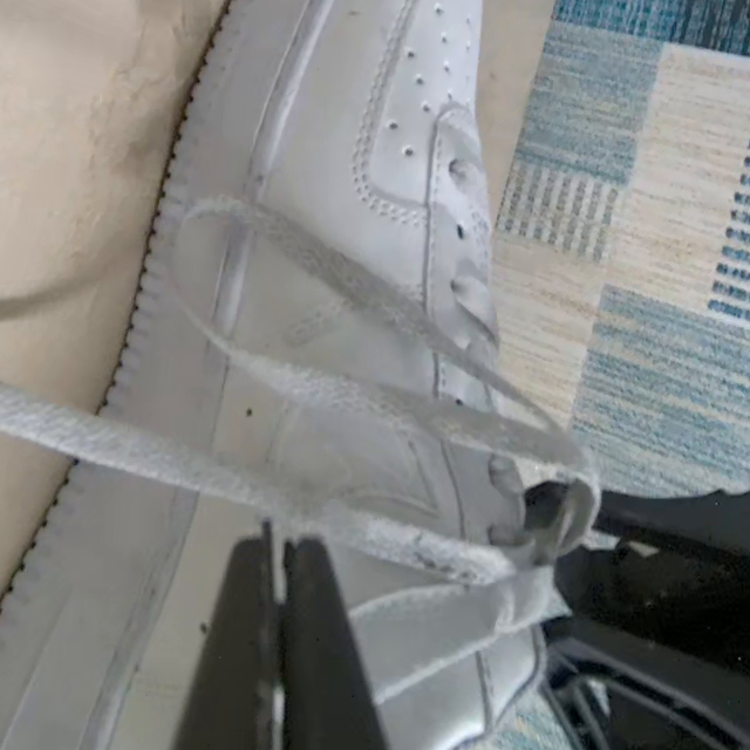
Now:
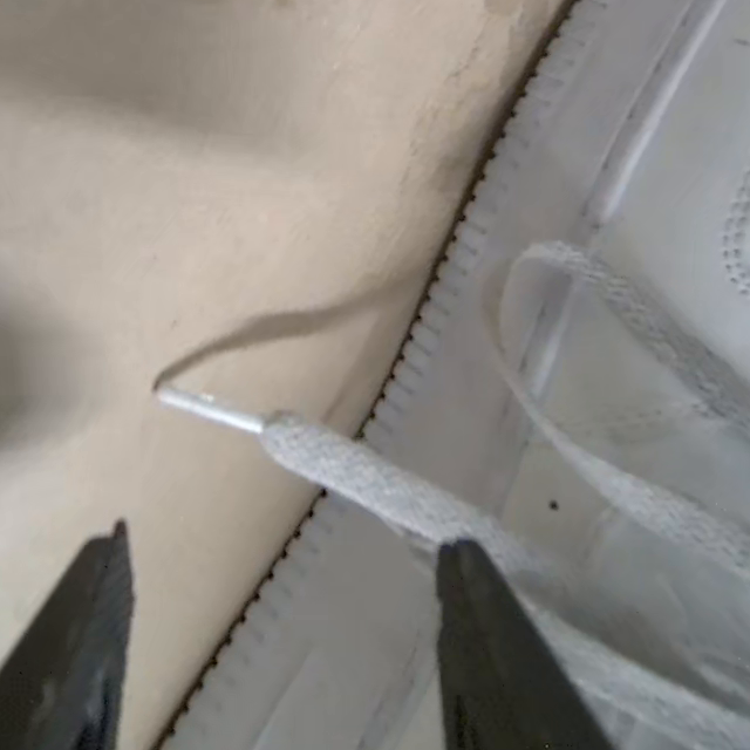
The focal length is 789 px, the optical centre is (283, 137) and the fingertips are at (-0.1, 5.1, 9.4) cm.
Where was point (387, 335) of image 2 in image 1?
[111, 308]
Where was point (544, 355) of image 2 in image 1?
[232, 291]
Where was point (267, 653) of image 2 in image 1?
[32, 610]
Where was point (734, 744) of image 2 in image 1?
[381, 560]
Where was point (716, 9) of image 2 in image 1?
out of view
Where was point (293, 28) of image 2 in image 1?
out of view
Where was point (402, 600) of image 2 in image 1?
[142, 529]
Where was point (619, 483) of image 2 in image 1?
[281, 373]
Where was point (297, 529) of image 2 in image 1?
[54, 497]
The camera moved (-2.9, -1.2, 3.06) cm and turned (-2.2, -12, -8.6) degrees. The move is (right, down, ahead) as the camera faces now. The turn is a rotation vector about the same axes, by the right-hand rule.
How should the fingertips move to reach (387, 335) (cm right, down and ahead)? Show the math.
In image 1: (111, 308)
Lens distortion: small
Without the rotation = (111, 308) rotated by (2.2, 12, 8.6) degrees = (258, 258)
Shift in x = 258 - 387 = -129 px
Pixels from centre = 258 - 283 = -25 px
Depth = (focal length * move right - pixels from centre * move ahead) / shift = (789 * (-2.9) - (-25) * 3.06) / (-129) = (-2288.1 - (-76.5)) / (-129) = -2211.6 / (-129) = 17.1 cm
Right of the camera ~ 2.3 cm
Down from the camera ~ 4.0 cm
From the fingertips = (right, down, depth) - fingertips = (2.3, 4.0, 17.1) - (-0.1, 5.1, 9.4) = (2.4, -1.1, 7.7) cm
Is that point where the fingertips would close? no
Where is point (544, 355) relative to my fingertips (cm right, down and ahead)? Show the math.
In image 1: (232, 291)
Lens distortion: small
Without the rotation = (232, 291) rotated by (2.2, 12, 8.6) degrees = (377, 264)
Shift in x = 377 - 544 = -167 px
Pixels from centre = 377 - 283 = 94 px
Depth = (focal length * move right - pixels from centre * move ahead) / shift = (789 * (-2.9) - 94 * 3.06) / (-167) = (-2288.1 - 287.64) / (-167) = -2575.74 / (-167) = 15.4 cm
Right of the camera ~ 5.1 cm
Down from the camera ~ 4.0 cm
From the fingertips = (right, down, depth) - fingertips = (5.1, 4.0, 15.4) - (-0.1, 5.1, 9.4) = (5.2, -1.1, 6.0) cm
Is that point where the fingertips would close? no
